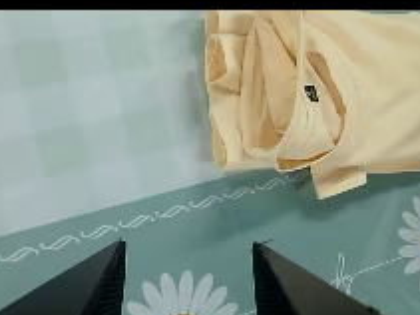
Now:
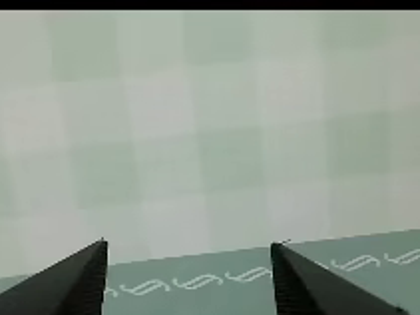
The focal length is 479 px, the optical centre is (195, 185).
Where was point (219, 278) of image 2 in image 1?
[152, 217]
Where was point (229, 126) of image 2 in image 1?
[143, 110]
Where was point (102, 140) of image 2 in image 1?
[57, 127]
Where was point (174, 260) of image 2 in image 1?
[118, 208]
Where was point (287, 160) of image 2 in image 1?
[183, 129]
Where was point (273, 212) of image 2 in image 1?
[180, 165]
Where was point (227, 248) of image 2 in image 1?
[154, 194]
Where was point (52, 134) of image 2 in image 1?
[20, 126]
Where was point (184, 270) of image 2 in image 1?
[126, 215]
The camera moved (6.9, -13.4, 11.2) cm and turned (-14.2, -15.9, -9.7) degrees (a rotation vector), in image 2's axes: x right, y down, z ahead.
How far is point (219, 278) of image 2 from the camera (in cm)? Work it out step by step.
In image 1: (152, 217)
Lens distortion: small
Corrected for the turn = (152, 217) rotated by (14.2, 15.9, 9.7) degrees = (292, 100)
Shift in y = 100 - 278 = -178 px
Pixels from centre = 100 - 185 = -85 px
Depth = (focal length * move down - pixels from centre * move ahead) / shift = (479 * (-13.4) - (-85) * 11.2) / (-178) = (-6418.6 - (-952)) / (-178) = -5466.6 / (-178) = 30.7 cm
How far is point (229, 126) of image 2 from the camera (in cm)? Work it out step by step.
In image 1: (143, 110)
Lens distortion: small
Corrected for the turn = (143, 110) rotated by (14.2, 15.9, 9.7) degrees = (304, -18)
Shift in y = -18 - 126 = -144 px
Pixels from centre = -18 - 185 = -203 px
Depth = (focal length * move down - pixels from centre * move ahead) / shift = (479 * (-13.4) - (-203) * 11.2) / (-144) = (-6418.6 - (-2273.6)) / (-144) = -4145 / (-144) = 28.8 cm
